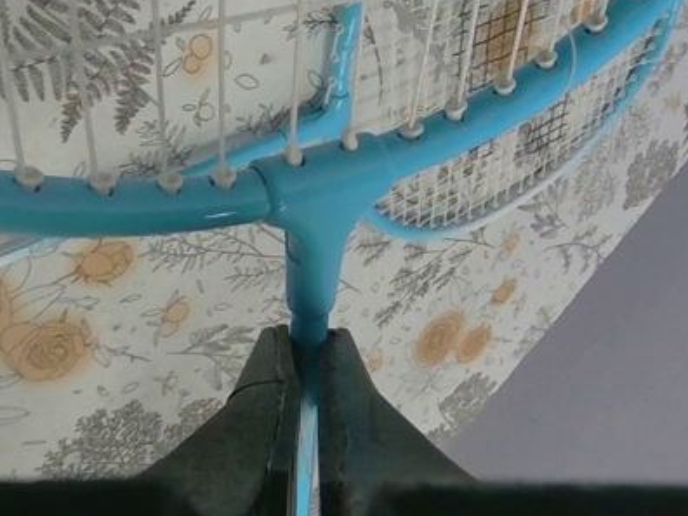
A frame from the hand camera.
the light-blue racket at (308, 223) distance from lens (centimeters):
11
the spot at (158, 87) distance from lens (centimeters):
24
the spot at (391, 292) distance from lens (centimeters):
39
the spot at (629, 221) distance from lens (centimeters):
54
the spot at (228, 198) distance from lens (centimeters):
11
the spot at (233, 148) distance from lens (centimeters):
27
